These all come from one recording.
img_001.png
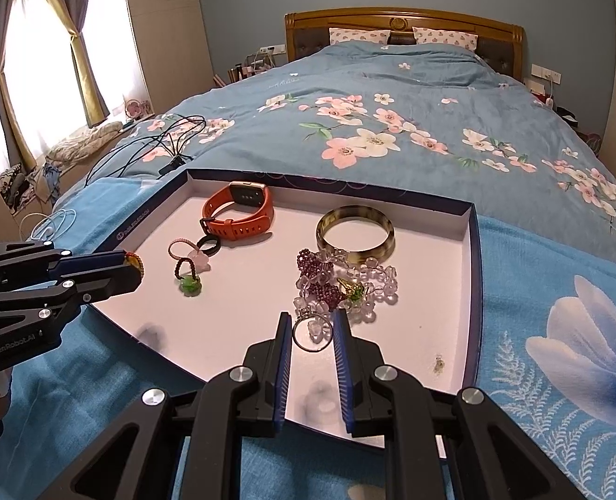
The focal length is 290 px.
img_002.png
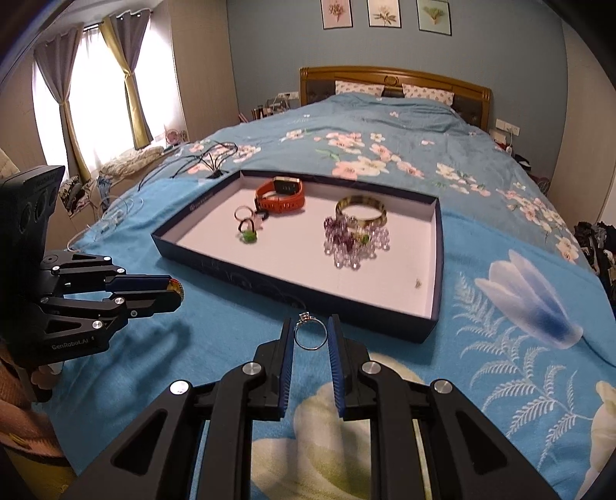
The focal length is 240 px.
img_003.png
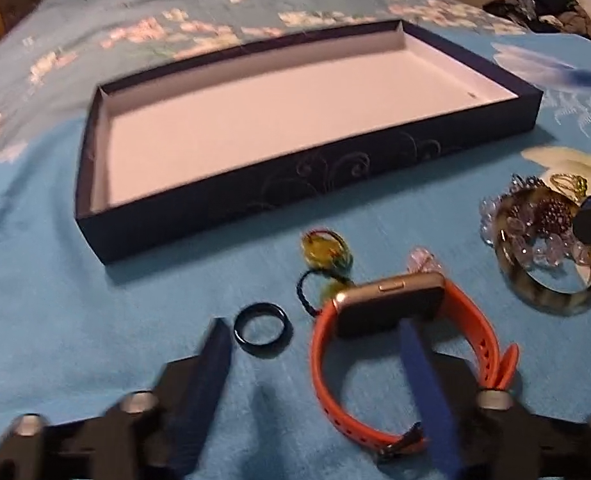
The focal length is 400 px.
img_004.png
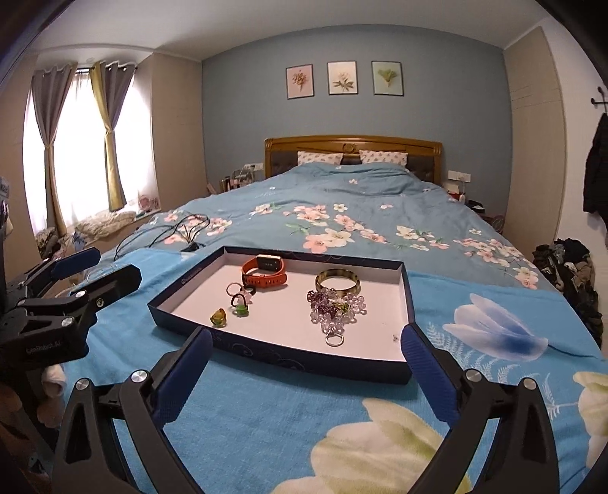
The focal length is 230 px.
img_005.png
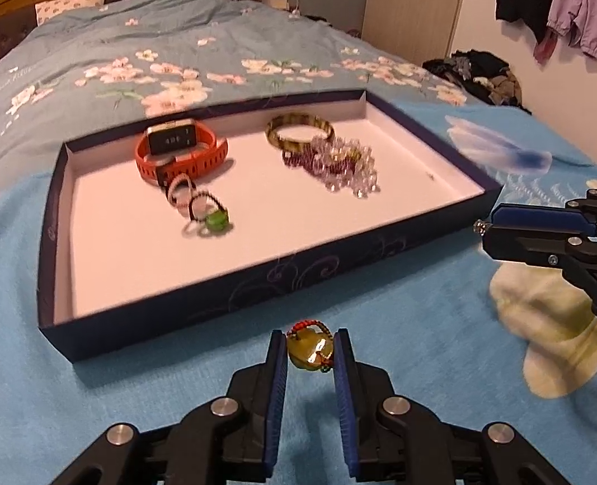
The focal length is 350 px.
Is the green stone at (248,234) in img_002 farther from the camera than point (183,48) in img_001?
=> No
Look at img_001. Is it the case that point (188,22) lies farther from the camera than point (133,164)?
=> Yes
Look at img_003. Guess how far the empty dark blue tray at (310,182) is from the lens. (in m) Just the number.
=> 0.201
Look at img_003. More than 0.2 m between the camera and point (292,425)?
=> No
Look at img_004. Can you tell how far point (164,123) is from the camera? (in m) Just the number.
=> 1.867
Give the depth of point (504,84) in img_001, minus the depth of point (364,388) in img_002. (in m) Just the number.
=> 0.976
